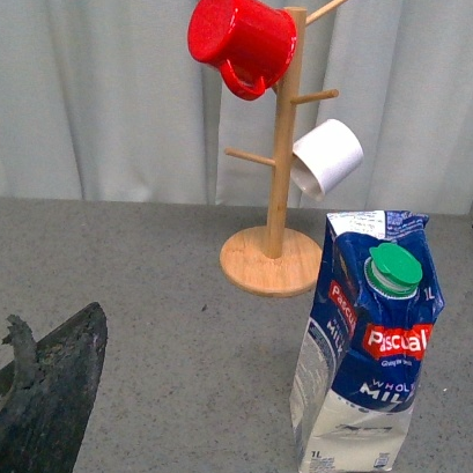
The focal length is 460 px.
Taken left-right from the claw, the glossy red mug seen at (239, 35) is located 2 cm to the left.
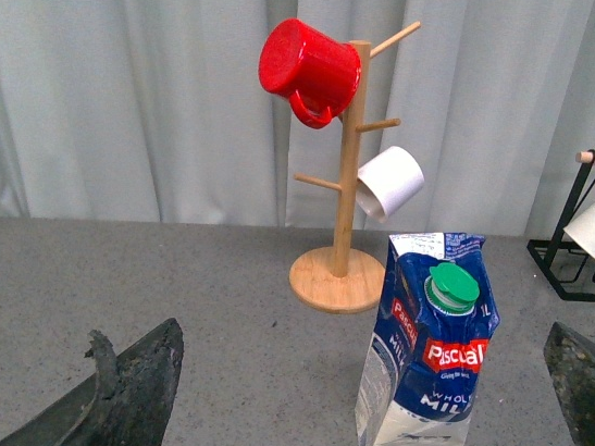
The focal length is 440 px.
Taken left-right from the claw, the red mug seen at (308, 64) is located 2 cm to the left.
